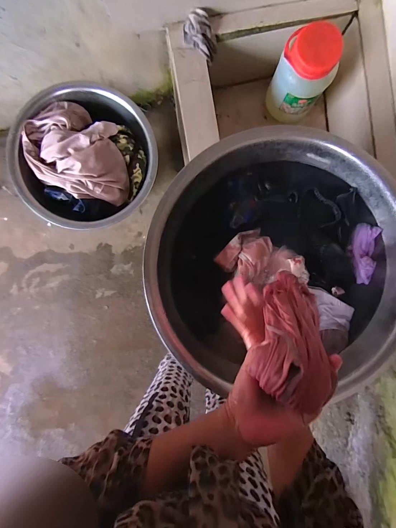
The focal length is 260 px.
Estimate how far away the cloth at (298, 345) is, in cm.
42.7
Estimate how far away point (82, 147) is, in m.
0.730
